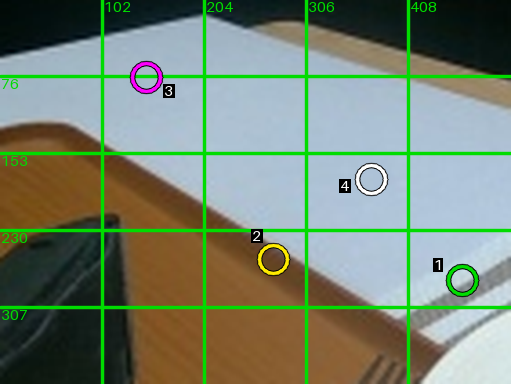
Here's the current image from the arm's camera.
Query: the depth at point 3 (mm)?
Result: 626 millimeters.
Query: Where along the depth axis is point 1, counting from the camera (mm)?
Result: 333 millimeters.
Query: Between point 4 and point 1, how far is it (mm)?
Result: 114 millimeters.
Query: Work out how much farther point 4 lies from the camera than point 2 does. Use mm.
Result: 91 millimeters.
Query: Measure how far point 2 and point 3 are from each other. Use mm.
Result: 318 millimeters.
